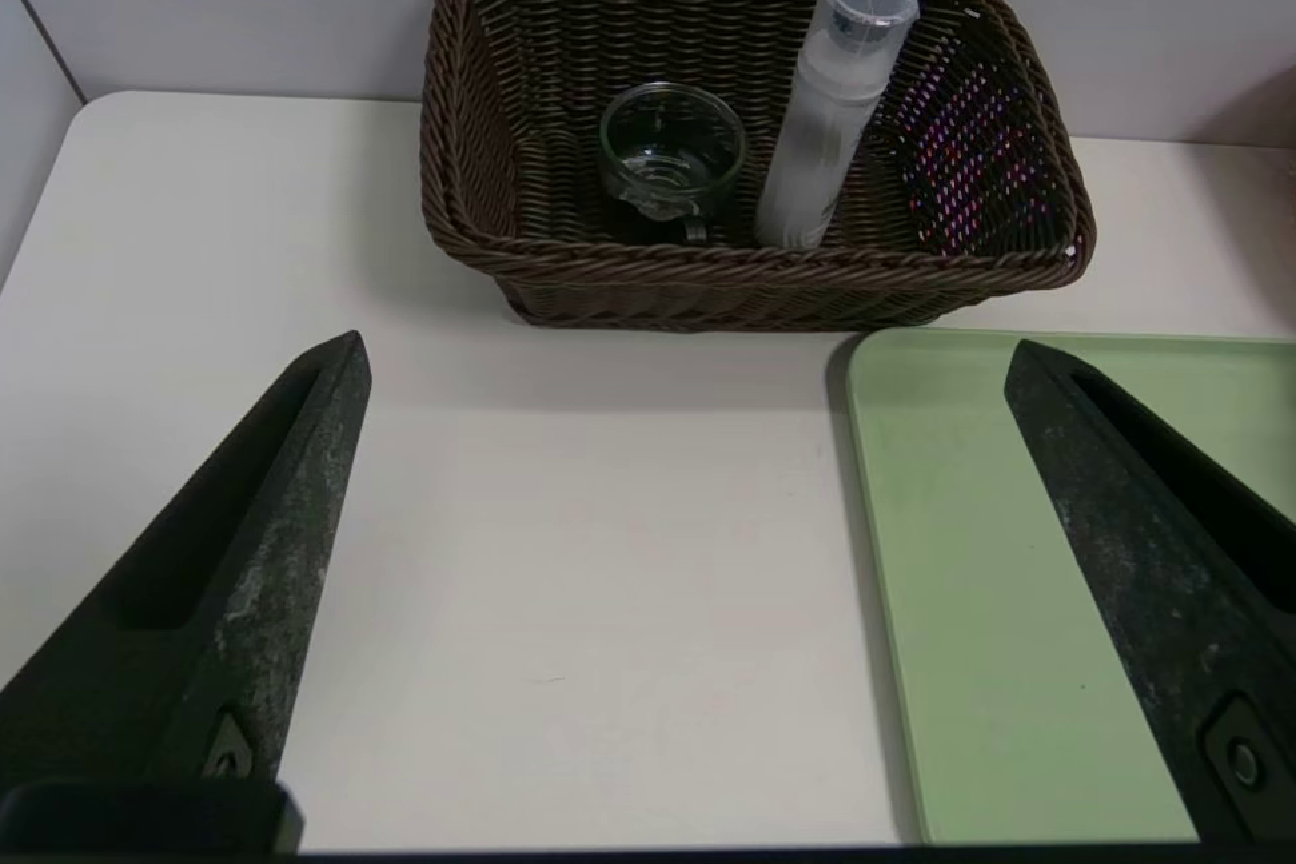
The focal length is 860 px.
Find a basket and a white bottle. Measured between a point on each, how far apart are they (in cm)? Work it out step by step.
Basket: pixel (964, 227), depth ≈ 45.7 cm
White bottle: pixel (869, 4), depth ≈ 34.1 cm
Gap across the image ≈ 10.7 cm
Depth gap = 45.7 - 34.1 = 11.6 cm
Straight-line distance = √(gap across the image² + depth gap²) = √(10.7² + 11.6²) = 15.8 cm
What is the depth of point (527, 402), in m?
0.42
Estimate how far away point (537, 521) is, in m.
0.40
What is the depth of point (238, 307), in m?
0.44
